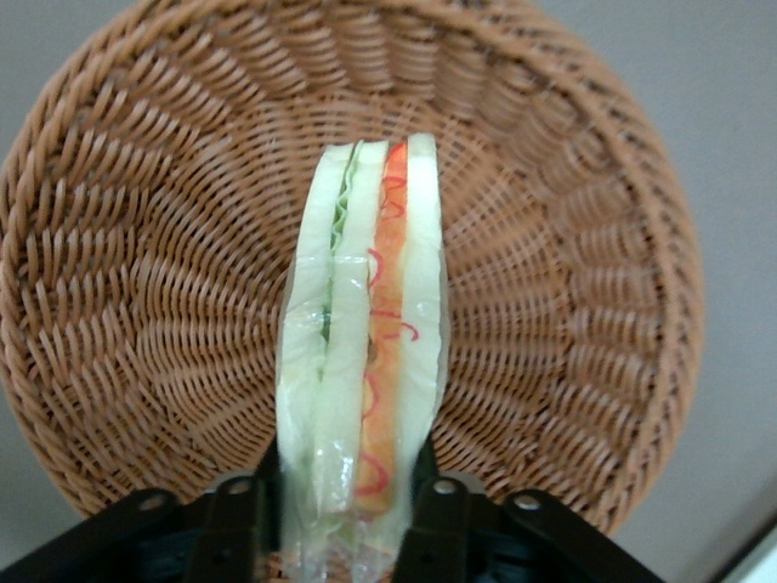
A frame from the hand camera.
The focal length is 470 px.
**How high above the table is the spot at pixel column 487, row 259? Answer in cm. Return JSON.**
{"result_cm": 1.6}

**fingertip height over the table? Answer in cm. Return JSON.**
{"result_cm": 8.9}

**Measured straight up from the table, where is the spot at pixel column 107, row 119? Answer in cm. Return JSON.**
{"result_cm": 4.4}

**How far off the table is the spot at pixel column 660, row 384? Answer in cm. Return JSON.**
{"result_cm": 5.9}

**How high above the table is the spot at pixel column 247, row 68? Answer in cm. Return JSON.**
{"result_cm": 3.0}

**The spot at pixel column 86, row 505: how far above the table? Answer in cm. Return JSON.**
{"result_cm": 5.3}

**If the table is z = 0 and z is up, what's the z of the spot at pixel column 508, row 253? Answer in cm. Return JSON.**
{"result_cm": 1.5}

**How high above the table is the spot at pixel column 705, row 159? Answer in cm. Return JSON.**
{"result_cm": 0.0}

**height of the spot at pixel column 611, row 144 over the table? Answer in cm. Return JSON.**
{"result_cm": 5.8}

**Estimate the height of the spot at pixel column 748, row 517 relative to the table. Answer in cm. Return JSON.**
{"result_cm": 0.0}

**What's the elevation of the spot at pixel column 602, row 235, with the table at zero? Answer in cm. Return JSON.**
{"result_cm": 3.7}

